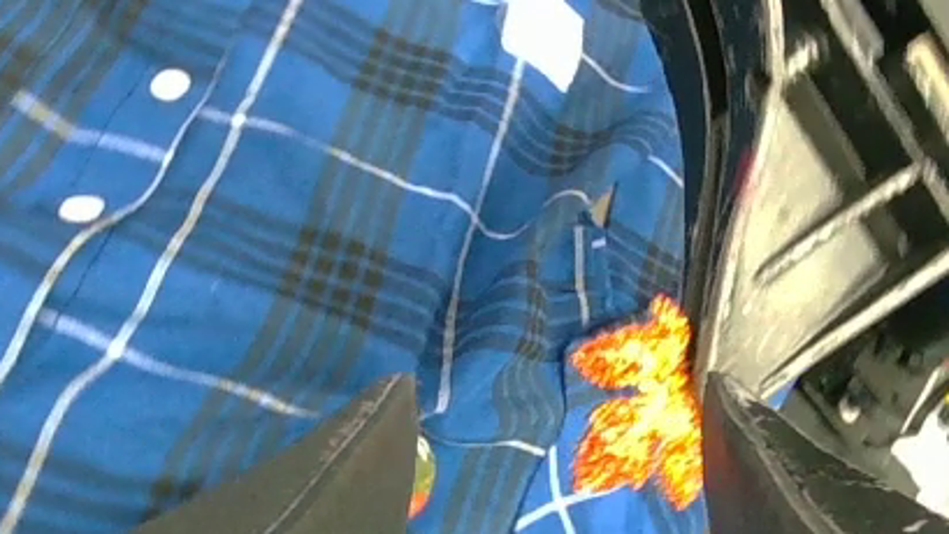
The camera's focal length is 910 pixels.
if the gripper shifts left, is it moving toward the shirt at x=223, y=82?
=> Yes.
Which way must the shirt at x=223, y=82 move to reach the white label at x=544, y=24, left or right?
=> right
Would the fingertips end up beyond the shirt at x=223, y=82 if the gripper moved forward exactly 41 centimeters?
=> Yes.
